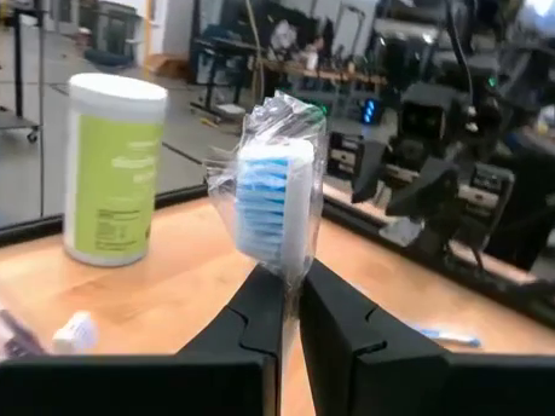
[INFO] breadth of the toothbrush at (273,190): 18 millimetres
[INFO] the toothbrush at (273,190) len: 31 millimetres
